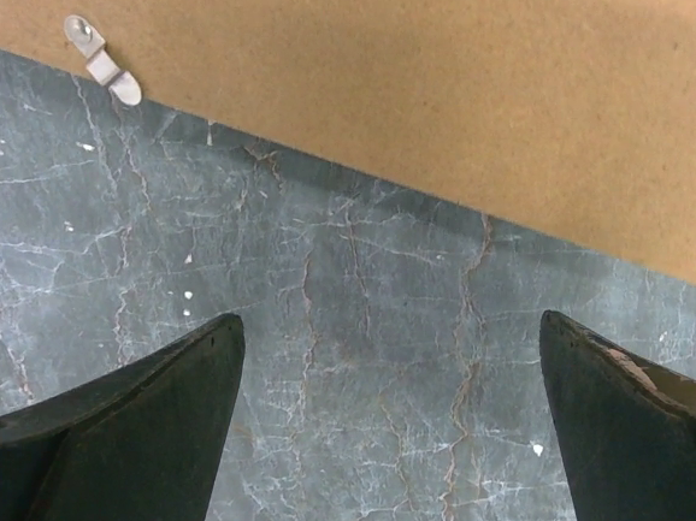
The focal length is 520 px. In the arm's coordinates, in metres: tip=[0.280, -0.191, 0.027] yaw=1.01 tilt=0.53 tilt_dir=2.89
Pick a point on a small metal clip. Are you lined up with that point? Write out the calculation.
Small metal clip: at (84, 36)
Spot straight below the gripper: (399, 298)
Error right in the picture ≈ -0.077 m
Error up in the picture ≈ 0.078 m
Picture right, in the arm's axes = (cos(yaw), sin(yaw)) = (cos(1.01), sin(1.01)) = (0.532, 0.847)
Picture up, in the arm's axes = (-sin(yaw), cos(yaw)) = (-0.847, 0.532)
Move = error right · picture right + error up · picture up = -0.077 · (0.532, 0.847) + 0.078 · (-0.847, 0.532) = (-0.107, -0.024) m
Goal = tip + move = (0.280, -0.191) + (-0.107, -0.024) = (0.173, -0.215) m
Length of the move = √((-0.107)² + (-0.024)²) = 0.110 m
Lined up (within 0.02 m)? 0.110 ≥ 0.02, so no
